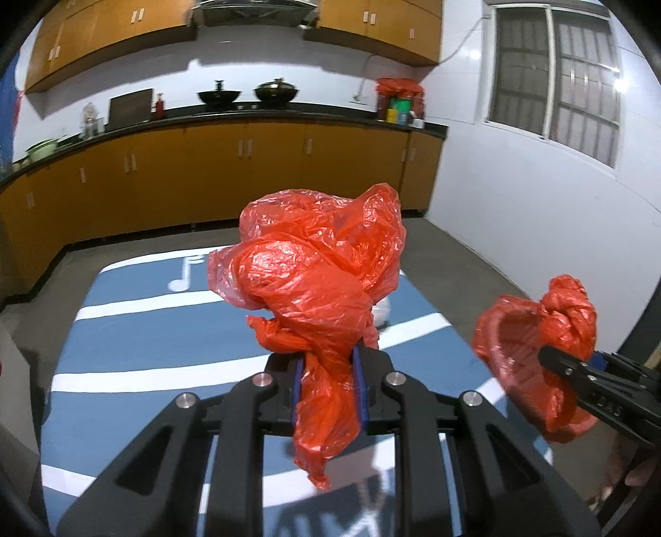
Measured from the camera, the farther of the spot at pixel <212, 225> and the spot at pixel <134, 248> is the spot at pixel <212, 225>.
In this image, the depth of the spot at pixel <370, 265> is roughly 0.12 m.
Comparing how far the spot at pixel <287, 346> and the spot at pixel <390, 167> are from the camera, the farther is the spot at pixel <390, 167>.
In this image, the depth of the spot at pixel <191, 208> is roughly 1.45 m.
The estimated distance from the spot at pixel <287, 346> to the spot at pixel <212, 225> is 1.79 m.
